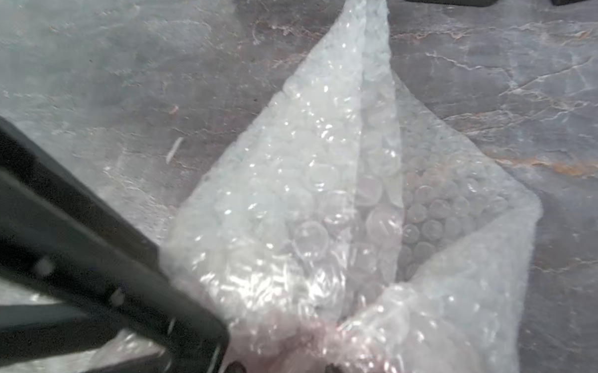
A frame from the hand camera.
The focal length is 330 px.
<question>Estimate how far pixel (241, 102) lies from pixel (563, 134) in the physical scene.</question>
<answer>20.9 centimeters</answer>
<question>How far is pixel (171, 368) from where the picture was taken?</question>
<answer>8.7 centimeters</answer>
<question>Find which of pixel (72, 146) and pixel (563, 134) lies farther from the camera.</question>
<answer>Pixel (72, 146)</answer>
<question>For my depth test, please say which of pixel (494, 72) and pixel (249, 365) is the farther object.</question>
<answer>Pixel (494, 72)</answer>
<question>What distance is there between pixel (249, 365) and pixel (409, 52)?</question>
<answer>21.9 centimeters</answer>
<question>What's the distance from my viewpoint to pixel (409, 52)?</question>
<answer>24.0 centimeters</answer>
